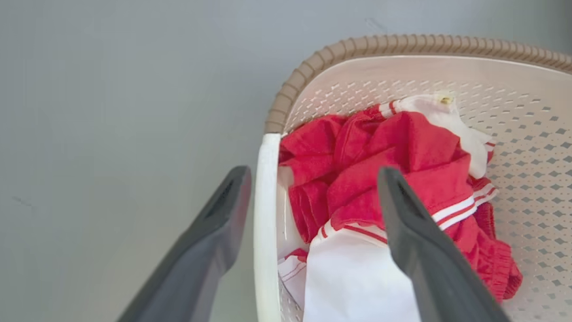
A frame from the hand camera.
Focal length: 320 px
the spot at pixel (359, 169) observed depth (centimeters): 24.5
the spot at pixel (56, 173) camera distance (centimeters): 26.9
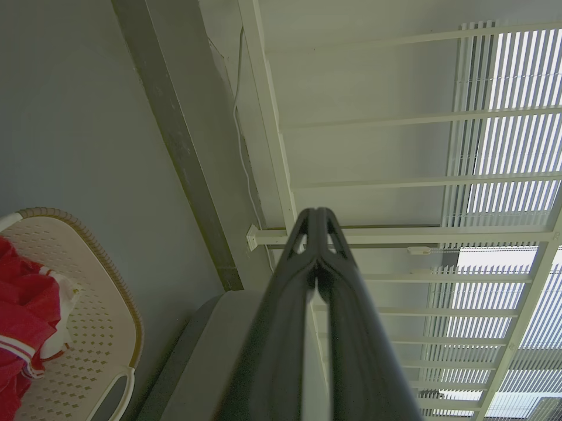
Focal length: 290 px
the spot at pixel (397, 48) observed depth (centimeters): 77.5
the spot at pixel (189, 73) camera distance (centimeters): 71.3
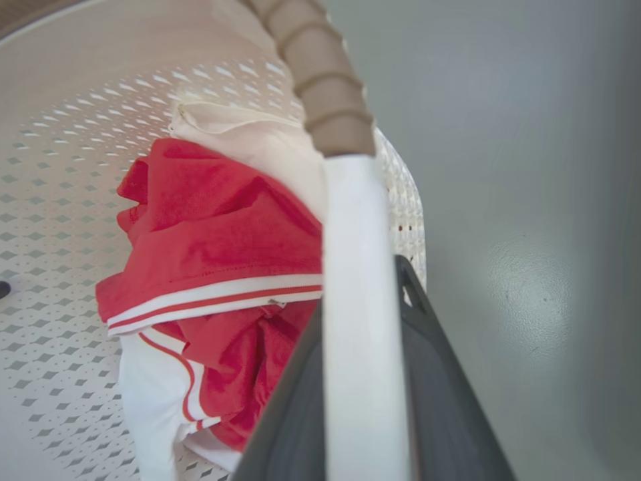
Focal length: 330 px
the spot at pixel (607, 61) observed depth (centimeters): 27.0
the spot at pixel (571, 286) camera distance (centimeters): 27.3
